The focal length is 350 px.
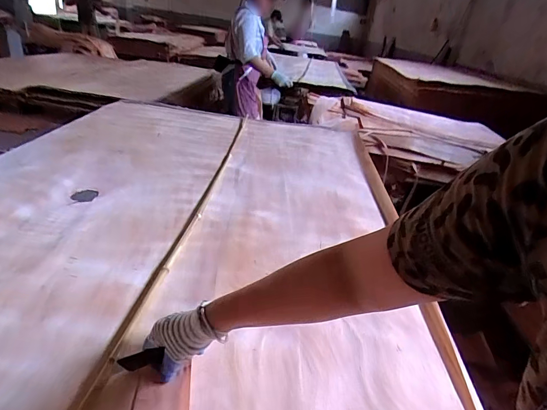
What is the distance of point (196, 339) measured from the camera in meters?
0.47

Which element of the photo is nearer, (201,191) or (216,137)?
(201,191)

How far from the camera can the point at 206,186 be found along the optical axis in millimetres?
1085

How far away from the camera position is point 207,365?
537mm

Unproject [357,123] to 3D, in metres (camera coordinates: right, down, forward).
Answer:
(0.533, -0.512, 2.239)

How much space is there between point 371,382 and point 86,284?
0.53 meters

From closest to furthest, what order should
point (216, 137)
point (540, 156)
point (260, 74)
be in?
point (540, 156), point (216, 137), point (260, 74)

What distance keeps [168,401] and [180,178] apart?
730 millimetres

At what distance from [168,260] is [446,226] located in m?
0.60

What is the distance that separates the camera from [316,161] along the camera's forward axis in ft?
4.74

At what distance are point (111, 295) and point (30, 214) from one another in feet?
1.17

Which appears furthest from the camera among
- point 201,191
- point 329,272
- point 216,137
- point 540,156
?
point 216,137

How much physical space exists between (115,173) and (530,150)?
3.621 ft

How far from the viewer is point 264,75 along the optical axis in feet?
8.92

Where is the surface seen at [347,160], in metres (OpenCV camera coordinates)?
(0.318, -0.192, 1.514)

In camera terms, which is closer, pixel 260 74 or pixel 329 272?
pixel 329 272

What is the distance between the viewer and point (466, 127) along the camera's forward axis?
228.8cm

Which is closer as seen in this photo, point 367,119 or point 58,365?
point 58,365

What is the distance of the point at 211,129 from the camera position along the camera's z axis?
1.62 metres

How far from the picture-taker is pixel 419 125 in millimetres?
2268

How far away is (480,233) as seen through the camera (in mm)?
244

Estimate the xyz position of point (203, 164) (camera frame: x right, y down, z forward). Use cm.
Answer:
(-24.7, -14.2, 125.3)

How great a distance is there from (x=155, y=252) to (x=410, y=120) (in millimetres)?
1983
